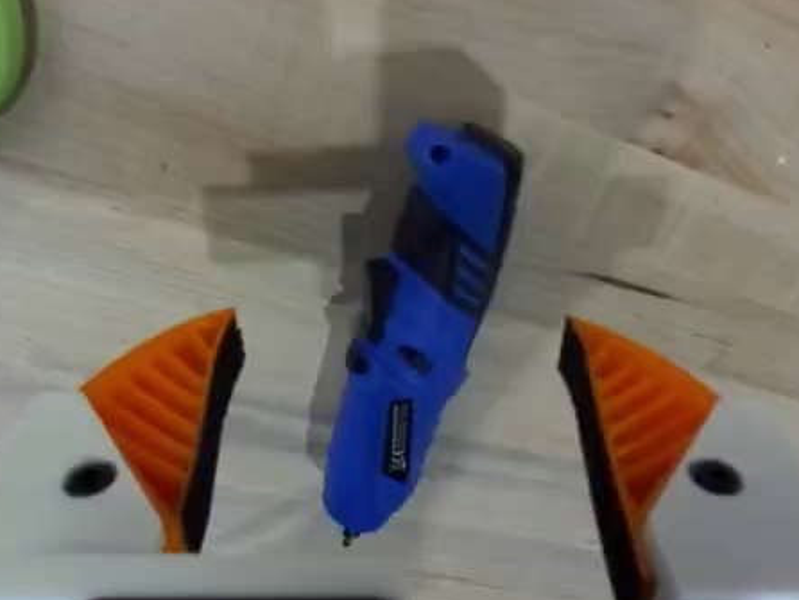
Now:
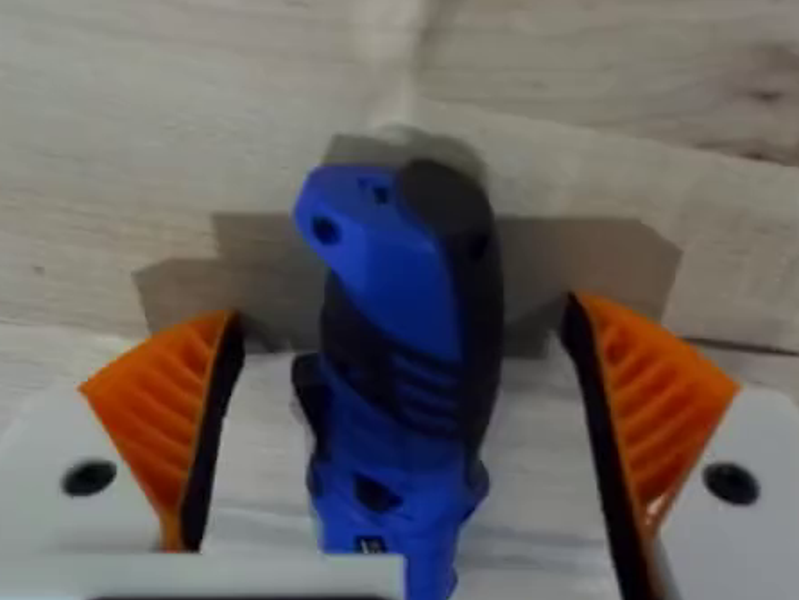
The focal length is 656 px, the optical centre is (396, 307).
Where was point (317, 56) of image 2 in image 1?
[418, 43]
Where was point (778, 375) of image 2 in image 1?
[652, 311]
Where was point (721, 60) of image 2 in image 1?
[646, 88]
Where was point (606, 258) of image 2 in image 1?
[562, 210]
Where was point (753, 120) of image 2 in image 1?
[658, 129]
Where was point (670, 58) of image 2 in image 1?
[620, 82]
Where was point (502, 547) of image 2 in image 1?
[444, 453]
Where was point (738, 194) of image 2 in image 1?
[645, 175]
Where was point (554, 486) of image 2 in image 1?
[494, 395]
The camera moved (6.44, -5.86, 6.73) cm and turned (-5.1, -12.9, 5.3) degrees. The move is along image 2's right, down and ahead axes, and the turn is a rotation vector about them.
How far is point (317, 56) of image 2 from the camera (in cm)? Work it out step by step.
In image 1: (418, 43)
Lens distortion: small
Corrected for the turn = (418, 43) rotated by (5.1, 12.9, -5.3) degrees = (544, -45)
Disparity in x = 544 − 317 = 227 px
Pixels from centre = 544 − 396 = 148 px
Depth = (focal length × move right − pixels from centre × move ahead) / disparity = (656 × 6.44 − 148 × 6.73) / 227 = (4224.64 − 996.04) / 227 = 3228.6 / 227 = 14.2 cm
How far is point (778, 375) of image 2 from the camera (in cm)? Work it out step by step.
In image 1: (652, 311)
Lens distortion: small
Corrected for the turn = (652, 311) rotated by (5.1, 12.9, -5.3) degrees = (840, 215)
Disparity in y = 215 − 375 = -160 px
Pixels from centre = 215 − 307 = -92 px
Depth = (focal length × move down − pixels from centre × move ahead) / disparity = (656 × (-5.86) − (-92) × 6.73) / (-160) = (-3844.16 − (-619.16)) / (-160) = -3225 / (-160) = 20.2 cm
